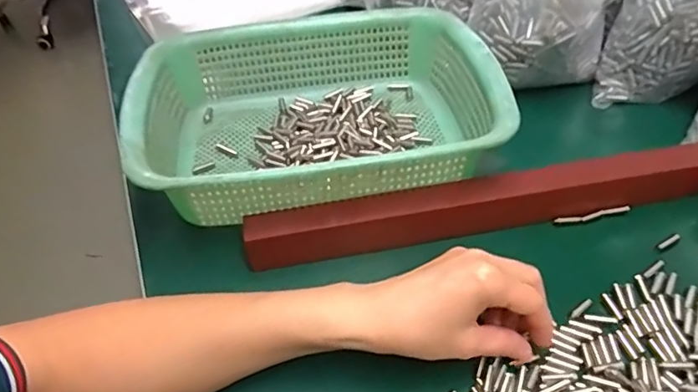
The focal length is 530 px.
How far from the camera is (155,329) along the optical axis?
1.016ft

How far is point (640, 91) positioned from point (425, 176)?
0.267m

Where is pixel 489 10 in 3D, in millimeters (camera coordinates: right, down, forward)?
(134, -177, 517)

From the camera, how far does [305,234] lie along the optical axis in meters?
0.381

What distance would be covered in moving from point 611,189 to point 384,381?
23.3 centimetres

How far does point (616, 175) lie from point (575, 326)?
5.01 inches

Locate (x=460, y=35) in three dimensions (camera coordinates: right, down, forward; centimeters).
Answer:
(10.0, -14.4, 48.5)

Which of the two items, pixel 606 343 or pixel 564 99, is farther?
pixel 564 99

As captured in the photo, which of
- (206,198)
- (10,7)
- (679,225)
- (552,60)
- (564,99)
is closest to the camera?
(206,198)

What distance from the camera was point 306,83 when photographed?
552 mm

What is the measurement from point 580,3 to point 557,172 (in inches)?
7.48

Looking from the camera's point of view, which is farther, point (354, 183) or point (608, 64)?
point (608, 64)

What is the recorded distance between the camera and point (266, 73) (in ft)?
1.768

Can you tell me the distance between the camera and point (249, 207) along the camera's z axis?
396 mm

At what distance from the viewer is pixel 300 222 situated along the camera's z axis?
38.9cm

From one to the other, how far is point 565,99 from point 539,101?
0.084 feet

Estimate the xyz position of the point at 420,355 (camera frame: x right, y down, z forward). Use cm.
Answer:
(4.3, 9.5, 30.9)

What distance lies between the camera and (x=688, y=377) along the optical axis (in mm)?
320

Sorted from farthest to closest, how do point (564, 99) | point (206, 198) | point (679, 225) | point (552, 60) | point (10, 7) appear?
point (10, 7), point (564, 99), point (552, 60), point (679, 225), point (206, 198)

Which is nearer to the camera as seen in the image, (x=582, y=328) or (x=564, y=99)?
(x=582, y=328)

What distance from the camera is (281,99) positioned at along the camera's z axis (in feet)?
1.769

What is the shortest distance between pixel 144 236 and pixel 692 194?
457 mm

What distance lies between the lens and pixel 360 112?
1.715 ft
